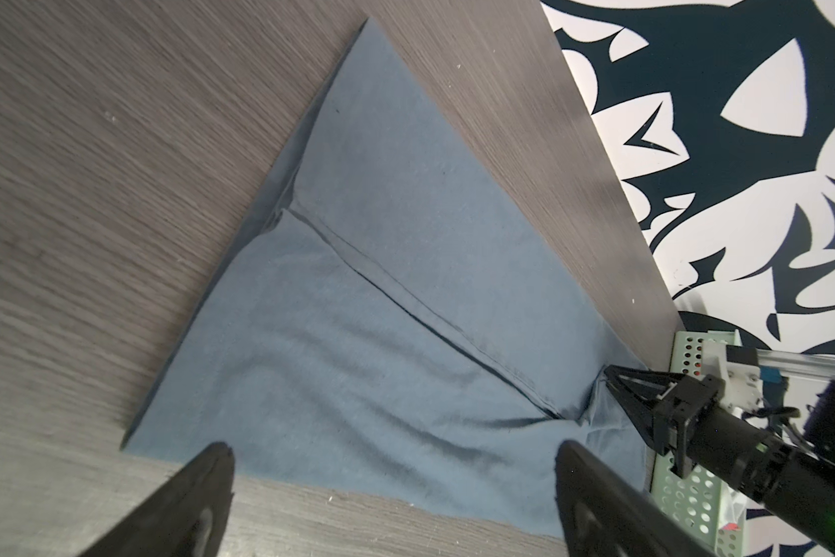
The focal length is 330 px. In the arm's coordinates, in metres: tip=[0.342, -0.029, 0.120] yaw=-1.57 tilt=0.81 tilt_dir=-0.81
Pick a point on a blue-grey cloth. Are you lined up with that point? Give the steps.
Blue-grey cloth: at (393, 352)
Going straight down, the gripper lands at: (264, 385)
Gap right in the picture ≈ 0.086 m
Gap up in the picture ≈ 0.008 m
Picture right, in the arm's axes = (cos(yaw), sin(yaw)) = (cos(-1.57), sin(-1.57)) = (0.001, -1.000)
Picture up, in the arm's axes = (-sin(yaw), cos(yaw)) = (1.000, 0.001)
Move = gap right × picture right + gap up × picture up = 0.086 × (0.001, -1.000) + 0.008 × (1.000, 0.001) = (0.008, -0.086) m
Target = tip + move = (0.342, -0.029) + (0.008, -0.086) = (0.350, -0.115) m
Length of the move = √(0.008² + (-0.086)²) = 0.086 m
Lined up (within 0.02 m)? 0.086 ≥ 0.02, so no
